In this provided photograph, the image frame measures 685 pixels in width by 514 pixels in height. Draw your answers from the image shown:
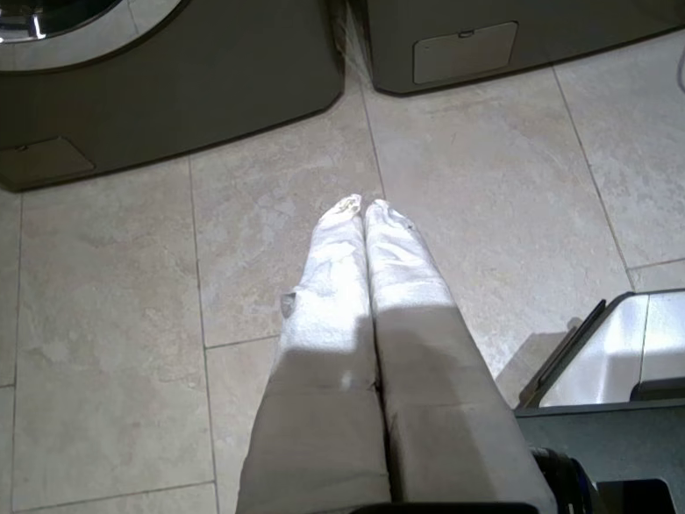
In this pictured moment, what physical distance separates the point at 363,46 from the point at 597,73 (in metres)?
0.42

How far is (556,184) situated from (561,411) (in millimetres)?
662

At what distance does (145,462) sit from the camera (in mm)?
912

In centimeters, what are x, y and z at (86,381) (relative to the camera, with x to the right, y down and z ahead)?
(-44.8, 21.8, 96.6)

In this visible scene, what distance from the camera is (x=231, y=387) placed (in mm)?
934

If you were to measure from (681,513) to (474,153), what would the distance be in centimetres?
74.3

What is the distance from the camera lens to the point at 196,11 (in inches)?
29.85

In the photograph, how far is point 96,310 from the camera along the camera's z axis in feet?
3.30

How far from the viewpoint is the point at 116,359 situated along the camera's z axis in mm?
972

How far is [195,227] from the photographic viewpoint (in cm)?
103.0

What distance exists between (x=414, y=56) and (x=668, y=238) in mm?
498

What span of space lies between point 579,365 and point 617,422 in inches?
10.67

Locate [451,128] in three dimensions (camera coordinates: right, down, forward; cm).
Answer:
(19.2, -23.1, 103.7)

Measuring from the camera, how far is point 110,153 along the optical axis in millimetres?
1022

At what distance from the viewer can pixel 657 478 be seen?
366mm

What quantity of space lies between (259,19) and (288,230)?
1.170 ft

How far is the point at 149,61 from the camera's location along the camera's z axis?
0.82 metres

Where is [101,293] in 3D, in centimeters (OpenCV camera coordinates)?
(-44.1, 6.6, 101.4)
